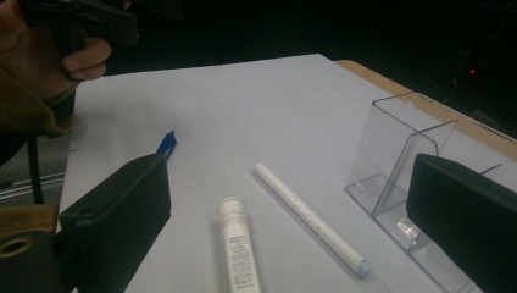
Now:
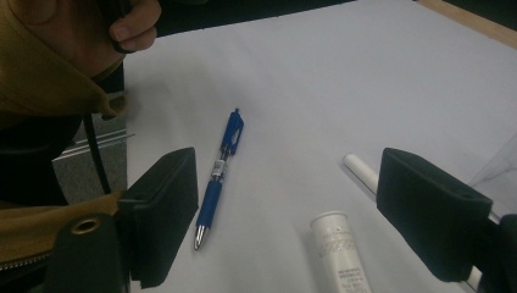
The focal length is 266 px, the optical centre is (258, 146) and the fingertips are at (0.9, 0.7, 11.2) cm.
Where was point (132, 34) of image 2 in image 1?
[82, 66]
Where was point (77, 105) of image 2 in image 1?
[24, 122]
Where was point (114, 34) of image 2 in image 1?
[65, 65]
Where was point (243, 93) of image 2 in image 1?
[180, 120]
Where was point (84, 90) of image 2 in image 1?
[33, 108]
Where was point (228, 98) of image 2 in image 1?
[167, 124]
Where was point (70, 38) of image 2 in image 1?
[26, 65]
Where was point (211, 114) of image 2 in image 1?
[149, 135]
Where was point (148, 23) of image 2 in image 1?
[98, 59]
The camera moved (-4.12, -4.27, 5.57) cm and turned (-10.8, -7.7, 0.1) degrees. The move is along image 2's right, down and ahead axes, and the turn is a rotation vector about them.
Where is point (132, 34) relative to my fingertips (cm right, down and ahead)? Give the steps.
Match in image 1: (82, 66)
Lens distortion: small
With the camera's turn undone = (82, 66) rotated by (10.8, 7.7, -0.1) degrees = (119, 16)
Parallax in y = 16 − 34 = -18 px
Pixels from centre = 16 − 146 = -130 px
Depth = (focal length × move down − pixels from centre × move ahead) ÷ parallax = (266 × (-4.27) − (-130) × 5.57) ÷ (-18) = (-1135.82 − (-724.1)) ÷ (-18) = -411.72 ÷ (-18) = 22.9 cm
Right of the camera ≈ -11.0 cm
Down from the camera ≈ -9.7 cm
From the fingertips = (right, down, depth) − fingertips = (-11.0, -9.7, 22.9) − (0.9, 0.7, 11.2) = (-11.9, -10.4, 11.7) cm
Between the fingers? no
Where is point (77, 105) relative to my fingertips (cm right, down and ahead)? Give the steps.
Match in image 1: (24, 122)
Lens distortion: small
With the camera's turn undone = (24, 122) rotated by (10.8, 7.7, -0.1) degrees = (75, 75)
Parallax in y = 75 − 105 = -30 px
Pixels from centre = 75 − 146 = -71 px
Depth = (focal length × move down − pixels from centre × move ahead) ÷ parallax = (266 × (-4.27) − (-71) × 5.57) ÷ (-30) = (-1135.82 − (-395.47)) ÷ (-30) = -740.35 ÷ (-30) = 24.7 cm
Right of the camera ≈ -17.0 cm
Down from the camera ≈ -3.8 cm
From the fingertips = (right, down, depth) − fingertips = (-17.0, -3.8, 24.7) − (0.9, 0.7, 11.2) = (-17.9, -4.5, 13.5) cm
Between the fingers? no
